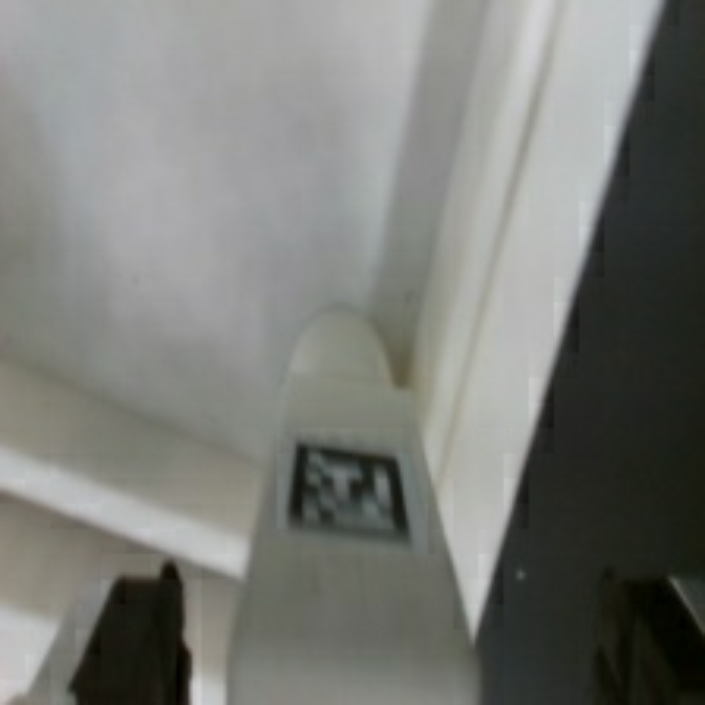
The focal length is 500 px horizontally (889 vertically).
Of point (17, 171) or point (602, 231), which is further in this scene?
point (602, 231)

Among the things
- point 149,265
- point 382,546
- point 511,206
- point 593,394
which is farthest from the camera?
point 593,394

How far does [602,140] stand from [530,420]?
0.141 ft

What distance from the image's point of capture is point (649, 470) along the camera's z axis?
175 millimetres

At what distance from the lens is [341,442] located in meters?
0.10

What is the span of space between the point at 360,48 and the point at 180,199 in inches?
2.18

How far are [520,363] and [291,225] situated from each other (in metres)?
0.07

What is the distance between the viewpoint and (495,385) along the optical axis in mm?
130

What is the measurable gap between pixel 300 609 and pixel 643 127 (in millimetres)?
137

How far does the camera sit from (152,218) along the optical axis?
0.14 m

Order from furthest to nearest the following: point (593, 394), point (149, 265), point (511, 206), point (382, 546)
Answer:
point (593, 394) > point (149, 265) > point (511, 206) > point (382, 546)

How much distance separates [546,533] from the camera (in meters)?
0.17

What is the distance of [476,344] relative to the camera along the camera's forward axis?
12.8cm

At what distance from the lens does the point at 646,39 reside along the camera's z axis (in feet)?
0.38

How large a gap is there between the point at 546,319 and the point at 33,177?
0.14 metres

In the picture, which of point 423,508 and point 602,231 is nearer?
point 423,508

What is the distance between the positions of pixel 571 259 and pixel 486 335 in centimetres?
2.3

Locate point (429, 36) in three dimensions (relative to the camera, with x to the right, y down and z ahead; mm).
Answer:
(20, -49, 138)

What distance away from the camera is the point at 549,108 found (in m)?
0.12

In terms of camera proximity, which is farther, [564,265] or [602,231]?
[602,231]

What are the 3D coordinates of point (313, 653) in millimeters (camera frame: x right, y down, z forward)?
(-6, 23, 67)

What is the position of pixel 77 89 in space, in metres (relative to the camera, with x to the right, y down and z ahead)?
(-0.074, -0.038, 0.132)

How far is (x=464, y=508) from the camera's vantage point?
0.14 m
